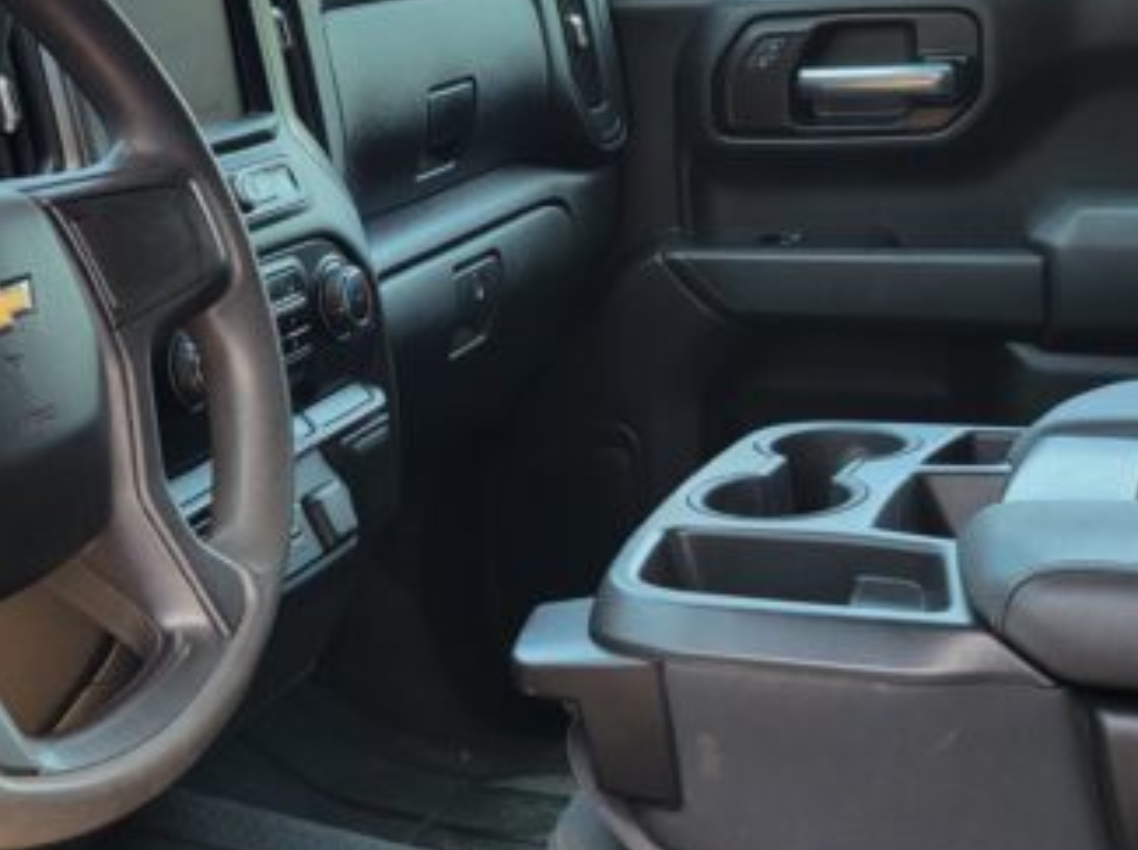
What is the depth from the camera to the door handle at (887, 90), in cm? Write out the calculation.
Edges: (795, 94), (960, 85)
Actual span across the line of sight ≈ 14.5 cm
Span in pixels = √((960 - 795)² + (94 - 85)²) = 165 px
Focal length ≈ 2090 px
Distance = focal length · actual span / span in pixels = 2090 · 14.5 / 165 = 183.7 cm
